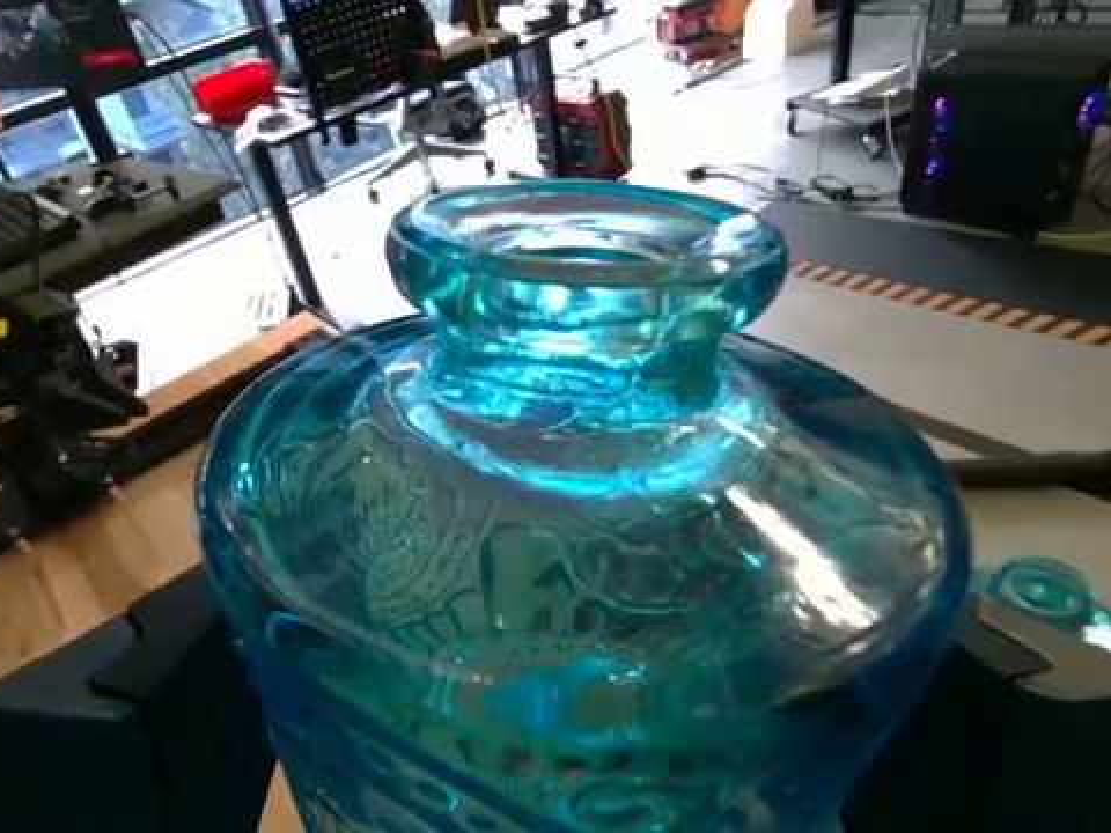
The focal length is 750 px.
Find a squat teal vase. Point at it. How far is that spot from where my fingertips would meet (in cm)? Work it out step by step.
Where the fingertips would meet: pixel (535, 545), depth ≈ 10.9 cm
Squat teal vase: pixel (582, 533), depth ≈ 6.6 cm
Forward = object depth - fingertip depth = 6.6 - 10.9 = -4.3 cm
Right of the fingertips ≈ 0.0 cm
Down from the fingertips ≈ -0.8 cm
Straight-line distance = sqrt(forward^2 + right^2 + down^2) = sqrt((-4.3)^2 + 0.0^2 + (-0.8)^2) = 4.4 cm
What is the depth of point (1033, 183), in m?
2.394
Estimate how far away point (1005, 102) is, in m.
2.359
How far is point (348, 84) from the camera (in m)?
2.444
